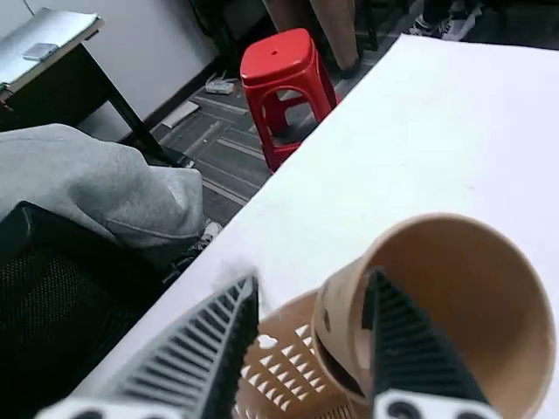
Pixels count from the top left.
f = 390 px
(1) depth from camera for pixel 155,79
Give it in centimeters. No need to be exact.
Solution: 207 cm
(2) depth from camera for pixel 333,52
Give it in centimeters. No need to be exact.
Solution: 173 cm
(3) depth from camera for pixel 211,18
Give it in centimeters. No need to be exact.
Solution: 194 cm
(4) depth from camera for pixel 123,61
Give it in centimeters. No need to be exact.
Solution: 193 cm
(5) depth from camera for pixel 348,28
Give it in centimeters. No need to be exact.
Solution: 162 cm
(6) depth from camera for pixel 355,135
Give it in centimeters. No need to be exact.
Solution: 53 cm
